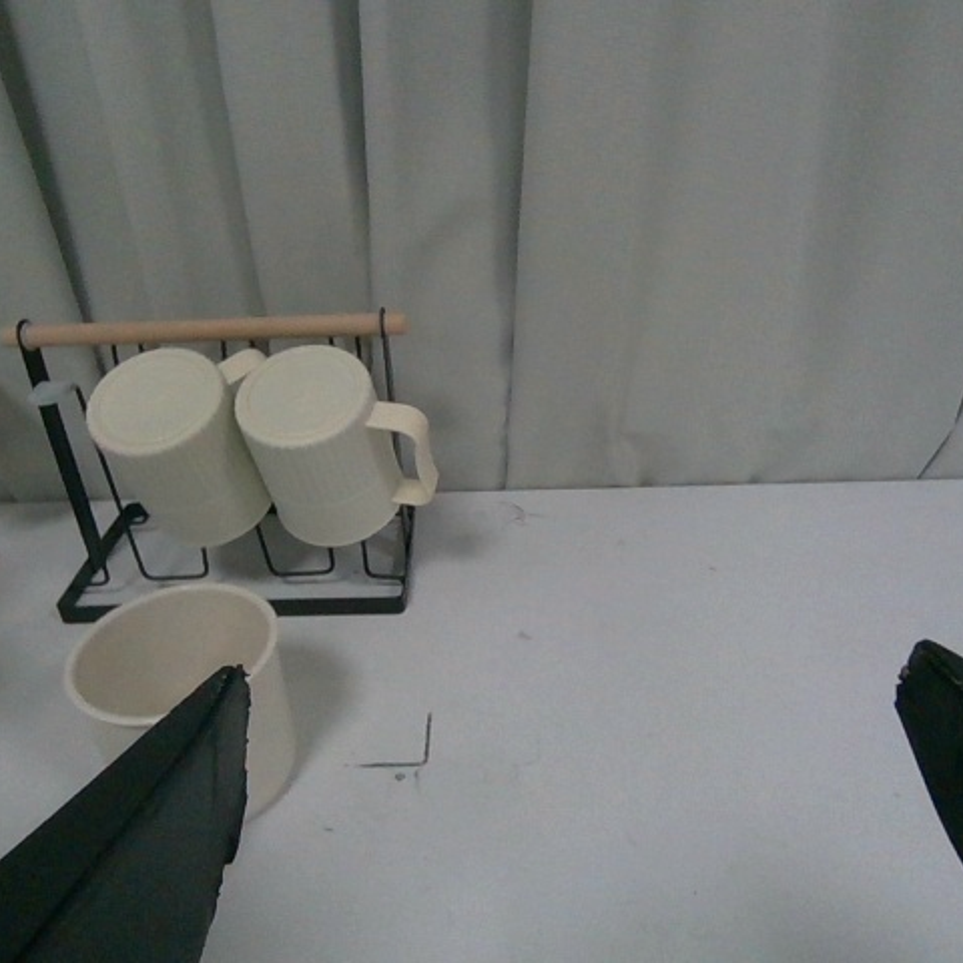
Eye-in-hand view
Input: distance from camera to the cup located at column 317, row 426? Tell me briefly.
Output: Close to 16.5 inches.
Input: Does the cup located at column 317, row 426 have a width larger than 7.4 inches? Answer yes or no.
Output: No
